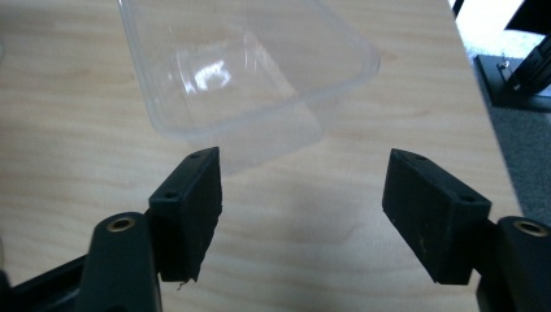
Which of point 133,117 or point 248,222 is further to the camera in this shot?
point 133,117

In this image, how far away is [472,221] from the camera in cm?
6.9

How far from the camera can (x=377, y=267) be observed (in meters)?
0.14

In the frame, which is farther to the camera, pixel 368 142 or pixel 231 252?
pixel 368 142

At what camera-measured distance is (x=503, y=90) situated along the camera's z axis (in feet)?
3.51

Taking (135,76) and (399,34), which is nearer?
(135,76)

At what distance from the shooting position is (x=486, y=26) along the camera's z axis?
135.7cm

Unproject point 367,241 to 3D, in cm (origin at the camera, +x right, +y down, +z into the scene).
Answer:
(5.0, 4.6, 15.3)

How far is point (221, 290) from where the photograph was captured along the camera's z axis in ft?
0.46

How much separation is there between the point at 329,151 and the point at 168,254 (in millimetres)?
134

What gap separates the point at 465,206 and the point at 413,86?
17.9 cm

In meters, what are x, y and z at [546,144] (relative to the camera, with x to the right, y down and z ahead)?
(0.917, -0.036, 0.949)

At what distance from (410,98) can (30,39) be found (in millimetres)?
345

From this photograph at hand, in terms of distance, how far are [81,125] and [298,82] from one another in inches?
6.47

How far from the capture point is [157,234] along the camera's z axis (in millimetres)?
71

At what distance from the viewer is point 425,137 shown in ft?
0.63

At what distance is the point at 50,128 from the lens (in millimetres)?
202
